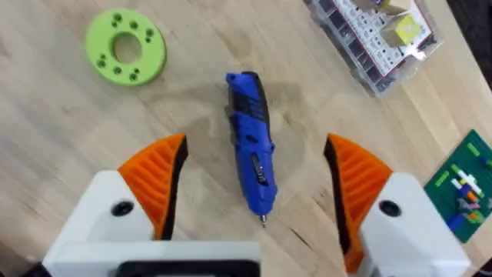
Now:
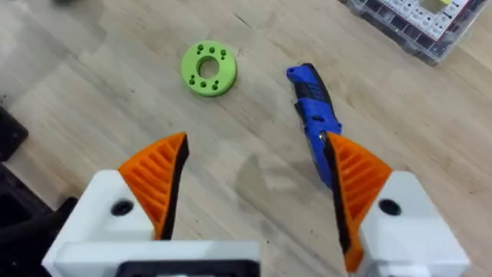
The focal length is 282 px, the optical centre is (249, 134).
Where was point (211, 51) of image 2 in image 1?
[133, 26]
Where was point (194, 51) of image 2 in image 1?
[107, 21]
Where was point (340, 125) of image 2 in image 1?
[273, 147]
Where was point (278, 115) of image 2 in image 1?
[209, 122]
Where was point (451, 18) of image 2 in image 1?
[403, 55]
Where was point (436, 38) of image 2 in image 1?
[384, 74]
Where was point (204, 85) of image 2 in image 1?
[118, 71]
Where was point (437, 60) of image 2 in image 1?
[378, 95]
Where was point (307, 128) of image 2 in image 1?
[238, 146]
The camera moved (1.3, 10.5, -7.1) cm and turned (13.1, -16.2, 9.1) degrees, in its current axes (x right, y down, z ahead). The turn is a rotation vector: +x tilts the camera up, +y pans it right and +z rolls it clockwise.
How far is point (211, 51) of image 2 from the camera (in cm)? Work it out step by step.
Match in image 1: (133, 26)
Lens distortion: small
With the camera's turn undone = (133, 26) rotated by (-13.1, 16.2, -9.1) degrees = (213, 111)
Shift in y = 111 - 51 = 60 px
Pixels from centre = 111 - 134 = -23 px
Depth = (focal length · move down - pixels from centre · move ahead) / shift = (282 · 10.5 - (-23) · (-7.1)) / 60 = (2961 - 163.3) / 60 = 2797.7 / 60 = 46.6 cm
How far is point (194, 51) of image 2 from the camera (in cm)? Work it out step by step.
Match in image 1: (107, 21)
Lens distortion: small
With the camera's turn undone = (107, 21) rotated by (-13.1, 16.2, -9.1) degrees = (192, 112)
Shift in y = 112 - 51 = 61 px
Pixels from centre = 112 - 134 = -22 px
Depth = (focal length · move down - pixels from centre · move ahead) / shift = (282 · 10.5 - (-22) · (-7.1)) / 61 = (2961 - 156.2) / 61 = 2804.8 / 61 = 46.0 cm
